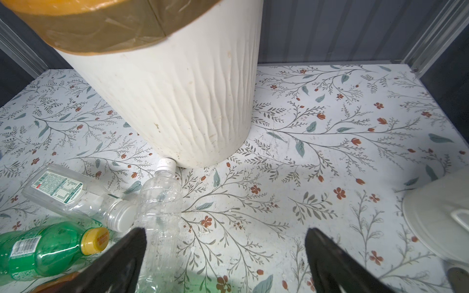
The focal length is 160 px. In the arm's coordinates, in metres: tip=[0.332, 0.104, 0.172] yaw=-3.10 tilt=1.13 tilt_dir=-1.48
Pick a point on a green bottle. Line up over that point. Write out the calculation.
Green bottle: pixel (39, 251)
Spot straight below the gripper: (237, 259)
Gap right in the picture ~ -0.240 m
Gap up in the picture ~ 0.008 m
Picture right, in the arm's axes = (cos(yaw), sin(yaw)) = (cos(-3.10), sin(-3.10)) = (-0.999, -0.042)
Picture up, in the arm's axes = (-sin(yaw), cos(yaw)) = (0.042, -0.999)
Move = gap right * picture right + gap up * picture up = -0.240 * (-0.999, -0.042) + 0.008 * (0.042, -0.999) = (0.240, 0.002) m
Target = tip + move = (0.332, 0.104) + (0.240, 0.002) = (0.572, 0.106) m
Length of the move = sqrt(0.240**2 + 0.002**2) = 0.240 m
Lined up before the move (within 0.02 m)? 0.240 >= 0.02, so no
